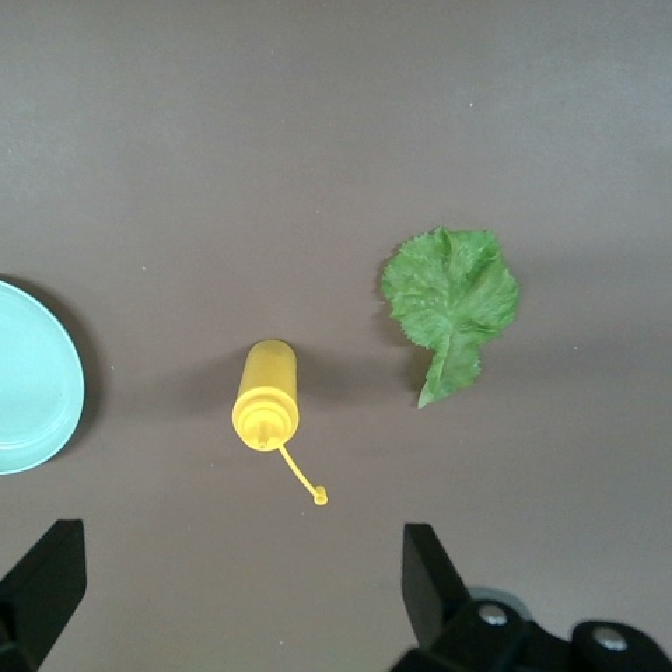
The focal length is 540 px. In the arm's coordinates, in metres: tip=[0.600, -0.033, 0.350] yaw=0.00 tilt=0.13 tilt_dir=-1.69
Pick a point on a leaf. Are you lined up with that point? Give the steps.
Leaf: at (447, 283)
Where the gripper would land: (275, 310)
Offset right in the image ≈ 0.154 m
Offset up in the image ≈ 0.025 m
Image right, in the arm's axes = (cos(yaw), sin(yaw)) = (cos(0.00), sin(0.00)) = (1.000, 0.000)
Image up, in the arm's axes = (-sin(yaw), cos(yaw)) = (0.000, 1.000)
Move = offset right * image right + offset up * image up = 0.154 * (1.000, 0.000) + 0.025 * (0.000, 1.000) = (0.154, 0.025) m
Goal = tip + move = (0.600, -0.033) + (0.154, 0.025) = (0.754, -0.008) m
Distance to move = sqrt(0.154^2 + 0.025^2) = 0.156 m
Lined up (within 0.02 m)? 0.156 >= 0.02, so no
